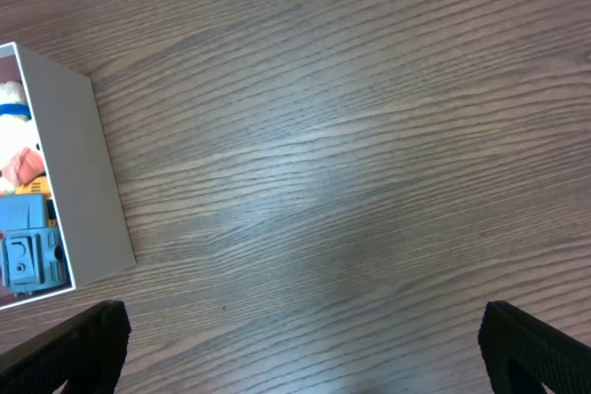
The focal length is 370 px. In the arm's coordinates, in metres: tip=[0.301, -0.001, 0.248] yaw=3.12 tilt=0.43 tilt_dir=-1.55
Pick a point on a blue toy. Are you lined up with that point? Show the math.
Blue toy: pixel (31, 247)
Where the gripper would land: (306, 224)
Offset right in the image ≈ -0.218 m
Offset up in the image ≈ -0.014 m
Image right, in the arm's axes = (cos(yaw), sin(yaw)) = (cos(3.12), sin(3.12)) = (-1.000, 0.022)
Image up, in the arm's axes = (-sin(yaw), cos(yaw)) = (-0.022, -1.000)
Move = offset right * image right + offset up * image up = -0.218 * (-1.000, 0.022) + (-0.014) * (-0.022, -1.000) = (0.218, 0.009) m
Target = tip + move = (0.301, -0.001) + (0.218, 0.009) = (0.519, 0.008) m
Distance to move = sqrt(0.218^2 + 0.009^2) = 0.218 m
Lined up (within 0.02 m)? 0.218 >= 0.02, so no
